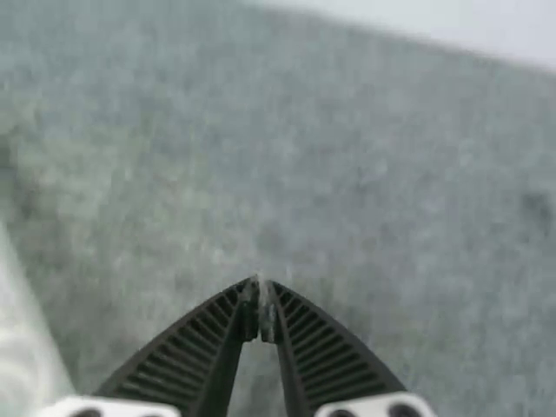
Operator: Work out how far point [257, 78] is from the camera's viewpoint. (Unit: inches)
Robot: I'd say 12.0 inches.
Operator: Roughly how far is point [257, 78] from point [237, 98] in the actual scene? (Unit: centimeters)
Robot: 3.1 centimeters
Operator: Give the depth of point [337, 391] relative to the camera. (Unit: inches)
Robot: Maybe 3.2 inches.
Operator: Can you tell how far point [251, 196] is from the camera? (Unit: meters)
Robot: About 0.237 meters from the camera.
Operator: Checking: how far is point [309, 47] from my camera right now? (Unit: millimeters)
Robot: Estimated at 342 millimeters.
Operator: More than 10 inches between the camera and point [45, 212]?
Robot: No.
